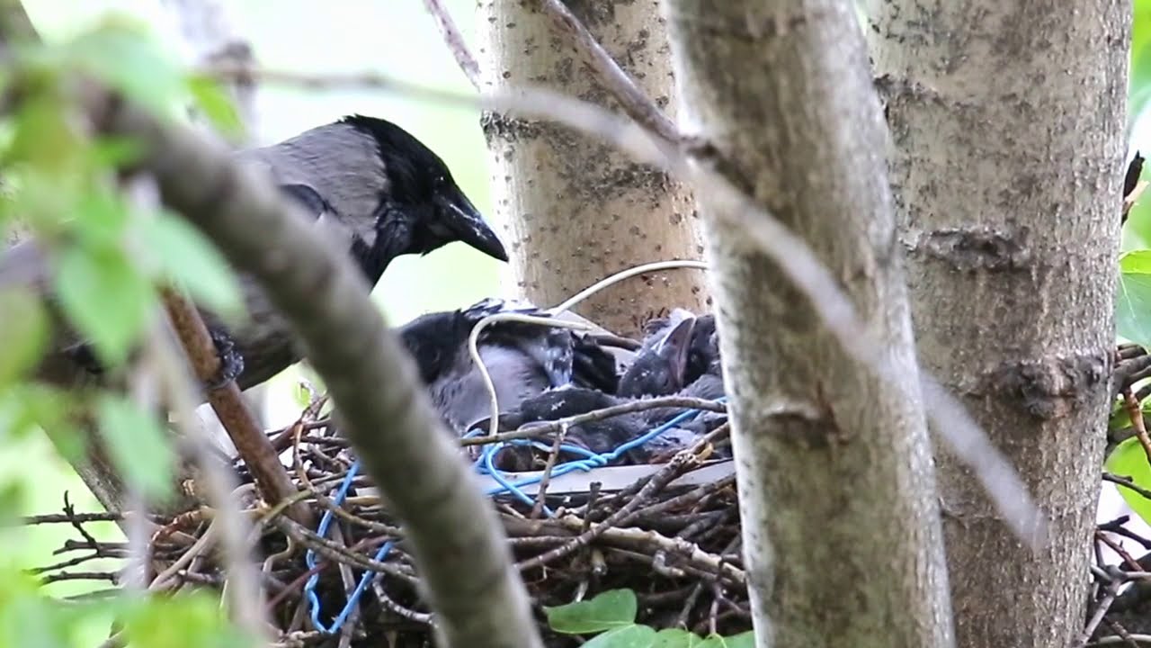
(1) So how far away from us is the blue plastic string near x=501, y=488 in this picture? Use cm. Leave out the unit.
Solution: 105.1
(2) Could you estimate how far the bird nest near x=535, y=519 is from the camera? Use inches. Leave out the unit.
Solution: 40.2
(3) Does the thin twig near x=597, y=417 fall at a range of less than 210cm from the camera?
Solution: Yes.
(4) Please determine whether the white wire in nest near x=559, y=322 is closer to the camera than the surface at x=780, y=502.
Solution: No.
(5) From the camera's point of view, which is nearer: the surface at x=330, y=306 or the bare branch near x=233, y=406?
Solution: surface at x=330, y=306
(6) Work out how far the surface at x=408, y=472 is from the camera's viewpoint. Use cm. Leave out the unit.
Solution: 61.0
